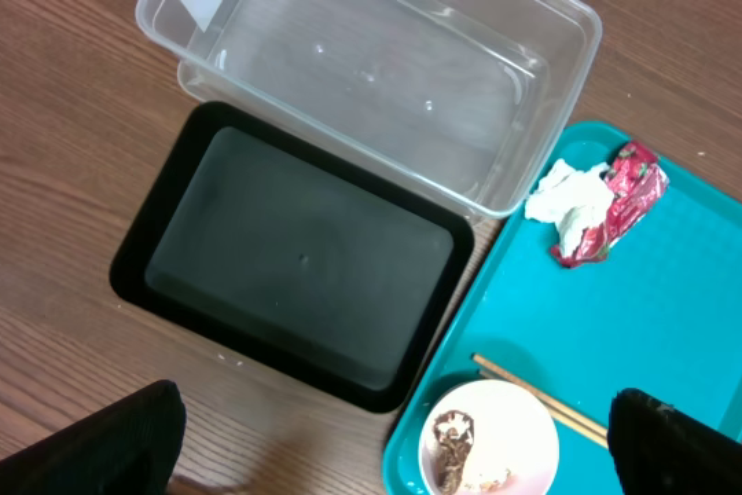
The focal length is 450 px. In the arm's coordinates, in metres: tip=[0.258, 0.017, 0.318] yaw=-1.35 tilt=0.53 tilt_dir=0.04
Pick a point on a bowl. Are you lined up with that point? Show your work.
Bowl: at (514, 428)
Where the gripper would land: (359, 309)
Gap right in the image ~ 0.141 m
Gap up in the image ~ -0.104 m
Image right, in the arm's axes = (cos(yaw), sin(yaw)) = (cos(-1.35), sin(-1.35)) = (0.219, -0.976)
Image up, in the arm's axes = (-sin(yaw), cos(yaw)) = (0.976, 0.219)
Move = gap right * image right + gap up * image up = 0.141 * (0.219, -0.976) + (-0.104) * (0.976, 0.219) = (-0.071, -0.160) m
Goal = tip + move = (0.258, 0.017) + (-0.071, -0.160) = (0.187, -0.143) m
Length of the move = sqrt((-0.071)**2 + (-0.160)**2) = 0.175 m
Lined up (within 0.02 m)? 0.175 >= 0.02, so no
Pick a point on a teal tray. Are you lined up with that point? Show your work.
Teal tray: at (667, 321)
Where the gripper would land: (359, 309)
Gap right in the image ~ 0.306 m
Gap up in the image ~ -0.009 m
Image right, in the arm's axes = (cos(yaw), sin(yaw)) = (cos(-1.35), sin(-1.35)) = (0.219, -0.976)
Image up, in the arm's axes = (-sin(yaw), cos(yaw)) = (0.976, 0.219)
Move = gap right * image right + gap up * image up = 0.306 * (0.219, -0.976) + (-0.009) * (0.976, 0.219) = (0.058, -0.301) m
Goal = tip + move = (0.258, 0.017) + (0.058, -0.301) = (0.316, -0.284) m
Length of the move = sqrt(0.058**2 + (-0.301)**2) = 0.307 m
Lined up (within 0.02 m)? 0.307 >= 0.02, so no
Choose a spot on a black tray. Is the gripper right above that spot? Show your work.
Black tray: at (291, 256)
Where the gripper would land: (359, 309)
Gap right in the image ~ -0.062 m
Gap up in the image ~ 0.048 m
Image right, in the arm's axes = (cos(yaw), sin(yaw)) = (cos(-1.35), sin(-1.35)) = (0.219, -0.976)
Image up, in the arm's axes = (-sin(yaw), cos(yaw)) = (0.976, 0.219)
Move = gap right * image right + gap up * image up = -0.062 * (0.219, -0.976) + 0.048 * (0.976, 0.219) = (0.033, 0.071) m
Goal = tip + move = (0.258, 0.017) + (0.033, 0.071) = (0.291, 0.088) m
Length of the move = sqrt(0.033**2 + 0.071**2) = 0.078 m
Lined up (within 0.02 m)? 0.078 >= 0.02, so no
